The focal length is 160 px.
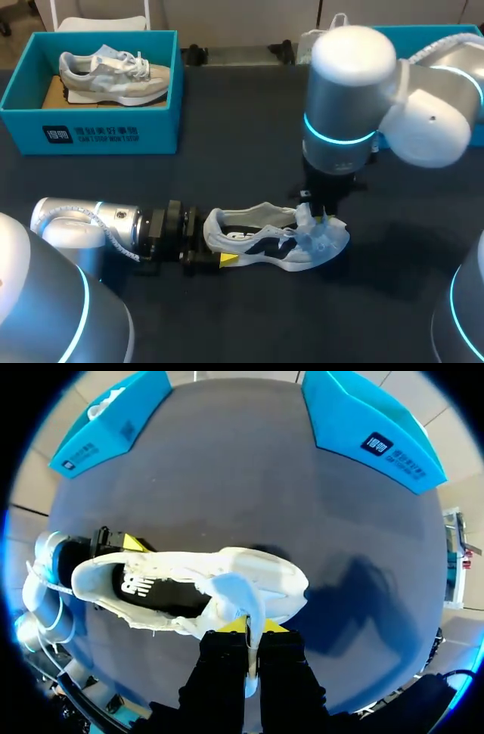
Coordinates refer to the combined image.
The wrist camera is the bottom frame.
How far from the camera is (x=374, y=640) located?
0.222 meters

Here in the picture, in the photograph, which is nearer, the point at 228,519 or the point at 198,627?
the point at 198,627

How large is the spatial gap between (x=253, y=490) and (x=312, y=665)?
1.010 ft

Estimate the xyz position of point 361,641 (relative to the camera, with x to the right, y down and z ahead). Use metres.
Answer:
(0.207, 0.161, 0.221)

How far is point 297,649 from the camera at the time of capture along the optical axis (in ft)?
0.243

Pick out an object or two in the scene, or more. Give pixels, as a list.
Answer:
- tongue (238, 598)

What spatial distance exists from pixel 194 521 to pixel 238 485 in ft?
0.279

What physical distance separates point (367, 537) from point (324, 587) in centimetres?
12.4

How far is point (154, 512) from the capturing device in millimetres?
218

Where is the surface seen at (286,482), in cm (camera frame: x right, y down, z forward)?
(5.3, -11.8, 22.8)

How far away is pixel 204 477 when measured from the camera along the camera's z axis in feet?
0.733

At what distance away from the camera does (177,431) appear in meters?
0.226

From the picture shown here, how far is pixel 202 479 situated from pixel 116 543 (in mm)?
168

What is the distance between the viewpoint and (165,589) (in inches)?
7.06

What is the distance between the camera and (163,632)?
0.687 feet

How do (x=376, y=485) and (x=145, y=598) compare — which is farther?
(x=376, y=485)

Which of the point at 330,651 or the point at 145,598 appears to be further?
the point at 330,651

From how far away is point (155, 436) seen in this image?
0.224 meters
